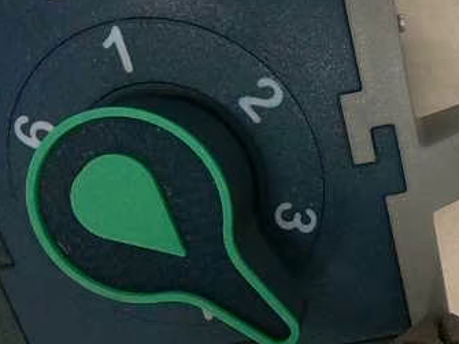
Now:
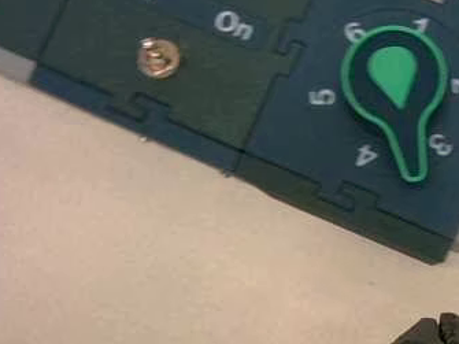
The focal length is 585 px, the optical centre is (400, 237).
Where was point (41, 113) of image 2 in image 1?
out of view
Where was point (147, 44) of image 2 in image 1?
out of view
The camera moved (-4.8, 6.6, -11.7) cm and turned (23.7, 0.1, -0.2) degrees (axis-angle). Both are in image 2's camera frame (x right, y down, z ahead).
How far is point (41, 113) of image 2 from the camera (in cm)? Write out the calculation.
In image 1: out of view, so can't triangulate
Depth by eye ≈ 33.5 cm
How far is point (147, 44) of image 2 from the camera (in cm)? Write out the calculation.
In image 1: out of view, so can't triangulate
Depth by eye ≈ 24.3 cm
